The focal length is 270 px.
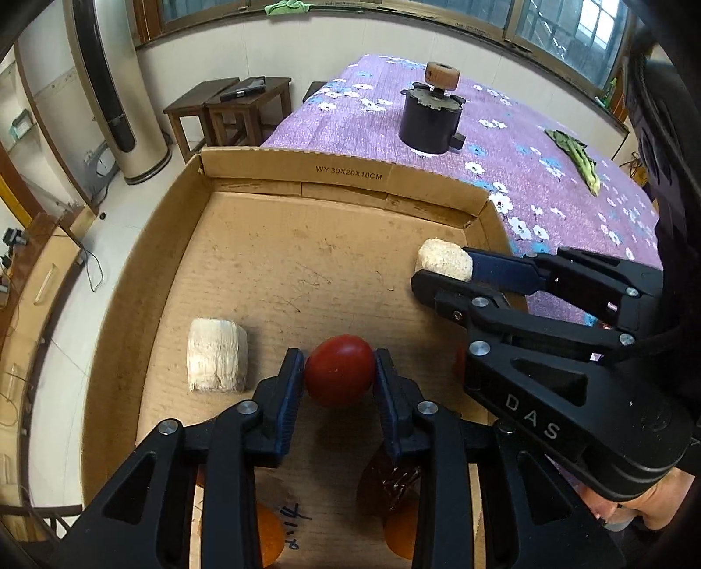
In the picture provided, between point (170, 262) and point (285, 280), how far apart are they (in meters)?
0.071

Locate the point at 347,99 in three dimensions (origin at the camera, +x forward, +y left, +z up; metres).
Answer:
(0.274, -0.012, 0.230)

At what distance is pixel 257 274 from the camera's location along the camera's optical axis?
14.8 cm

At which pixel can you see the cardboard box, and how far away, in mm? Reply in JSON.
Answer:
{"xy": [307, 175], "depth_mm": 162}

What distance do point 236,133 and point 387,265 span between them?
146.5cm

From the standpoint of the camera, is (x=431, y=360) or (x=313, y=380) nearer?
(x=313, y=380)

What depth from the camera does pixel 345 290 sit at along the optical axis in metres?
0.149

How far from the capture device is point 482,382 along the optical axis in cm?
7.0

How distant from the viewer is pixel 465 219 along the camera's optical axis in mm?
177

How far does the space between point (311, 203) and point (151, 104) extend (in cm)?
195.2

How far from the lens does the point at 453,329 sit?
0.145 metres

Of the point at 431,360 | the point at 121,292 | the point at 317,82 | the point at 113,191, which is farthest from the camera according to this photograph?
the point at 113,191

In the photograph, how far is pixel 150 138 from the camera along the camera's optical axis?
3.803 ft

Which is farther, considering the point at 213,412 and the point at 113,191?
the point at 113,191

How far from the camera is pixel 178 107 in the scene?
0.877m

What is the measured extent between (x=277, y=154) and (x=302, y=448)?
0.537 ft

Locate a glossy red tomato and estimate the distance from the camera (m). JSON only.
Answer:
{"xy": [341, 370], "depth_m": 0.102}

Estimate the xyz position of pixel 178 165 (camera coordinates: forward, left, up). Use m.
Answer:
(1.362, 1.001, 0.768)

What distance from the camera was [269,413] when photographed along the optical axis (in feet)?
0.248
